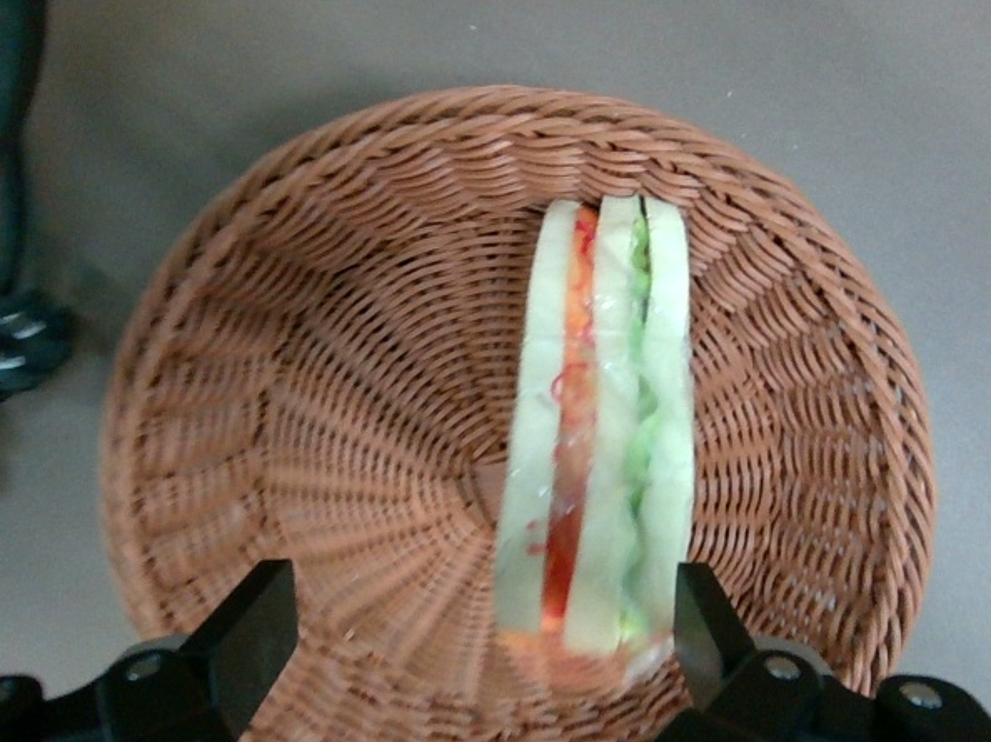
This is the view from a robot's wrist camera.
**I want to know how far the sandwich located at (x=599, y=439) is from the camera. [m] Number only.**
0.174

**Project the fingertip-to-woven basket located at (x=302, y=389) vector onto the approach axis: how long is it, in m? Number only.**
0.108

**With a tolerance of 0.03 metres, is the gripper pointed at the sandwich located at (x=599, y=439)?**
No.

